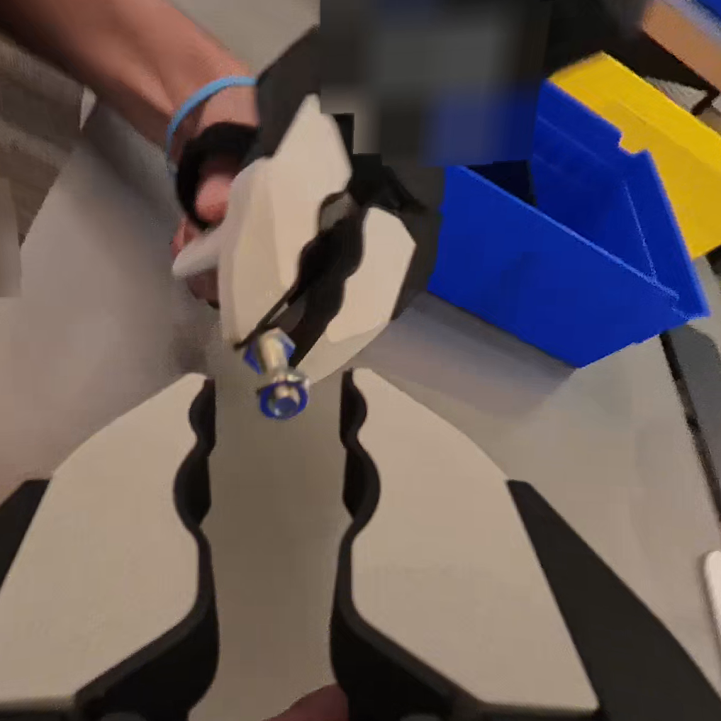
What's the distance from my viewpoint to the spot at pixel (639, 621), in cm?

7.4 cm.

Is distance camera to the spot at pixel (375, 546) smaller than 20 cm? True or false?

True.

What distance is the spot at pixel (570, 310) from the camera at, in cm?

47.3 cm.

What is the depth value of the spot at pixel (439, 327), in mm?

456 mm.

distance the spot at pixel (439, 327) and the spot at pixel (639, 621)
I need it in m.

0.387 m.

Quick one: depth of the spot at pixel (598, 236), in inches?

23.4 in.

